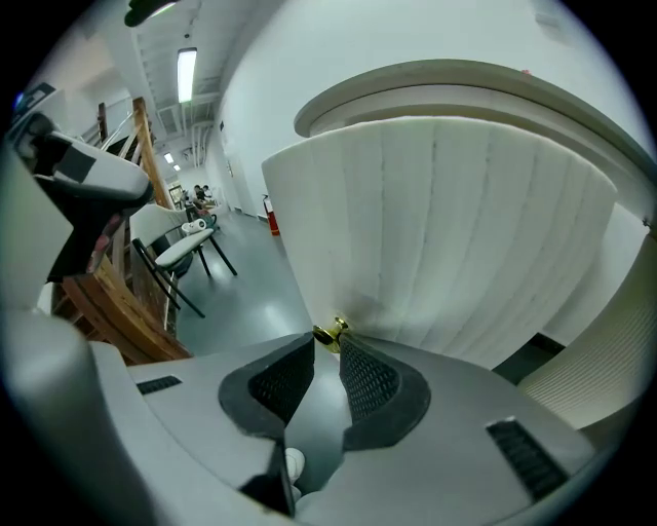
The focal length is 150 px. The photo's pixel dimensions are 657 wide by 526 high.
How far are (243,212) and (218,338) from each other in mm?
3057

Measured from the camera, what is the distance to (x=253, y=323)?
0.787 metres

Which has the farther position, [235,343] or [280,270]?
[280,270]

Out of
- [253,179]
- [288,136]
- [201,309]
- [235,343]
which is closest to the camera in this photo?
[235,343]

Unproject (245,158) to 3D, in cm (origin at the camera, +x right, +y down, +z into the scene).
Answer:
(-112.5, -138.8, 174.0)

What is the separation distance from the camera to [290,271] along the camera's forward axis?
3.768ft

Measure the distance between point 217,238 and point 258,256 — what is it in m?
1.222

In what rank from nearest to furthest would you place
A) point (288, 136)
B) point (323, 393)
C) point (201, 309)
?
point (323, 393), point (201, 309), point (288, 136)

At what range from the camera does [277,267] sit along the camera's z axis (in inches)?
47.63

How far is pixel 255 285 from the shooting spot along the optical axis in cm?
105.9

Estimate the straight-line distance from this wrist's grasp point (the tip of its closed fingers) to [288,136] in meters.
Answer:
1.388

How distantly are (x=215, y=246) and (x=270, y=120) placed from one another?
117.7 centimetres

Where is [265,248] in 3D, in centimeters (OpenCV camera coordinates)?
(-65.3, -13.4, 153.0)

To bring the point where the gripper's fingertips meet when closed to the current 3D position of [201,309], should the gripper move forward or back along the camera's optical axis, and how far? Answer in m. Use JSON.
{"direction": "forward", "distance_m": 0.778}

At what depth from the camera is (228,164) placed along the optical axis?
243.0 centimetres

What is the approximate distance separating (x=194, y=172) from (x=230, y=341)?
5405 mm

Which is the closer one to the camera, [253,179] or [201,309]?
[201,309]

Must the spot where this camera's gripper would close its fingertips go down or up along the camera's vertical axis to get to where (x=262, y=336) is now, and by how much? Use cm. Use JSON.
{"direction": "down", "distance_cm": 33.3}

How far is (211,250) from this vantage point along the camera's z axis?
1720mm

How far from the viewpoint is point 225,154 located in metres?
2.320

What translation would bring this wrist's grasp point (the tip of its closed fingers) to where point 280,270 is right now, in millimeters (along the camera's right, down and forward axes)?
(-367, 22, 1069)

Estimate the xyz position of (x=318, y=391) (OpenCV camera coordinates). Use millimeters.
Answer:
(-38, 489, 481)

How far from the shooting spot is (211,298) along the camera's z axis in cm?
97.3

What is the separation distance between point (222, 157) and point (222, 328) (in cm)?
349.9

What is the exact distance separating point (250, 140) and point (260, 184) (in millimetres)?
549

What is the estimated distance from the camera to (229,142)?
76.08 inches

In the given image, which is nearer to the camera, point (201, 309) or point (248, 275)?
point (201, 309)
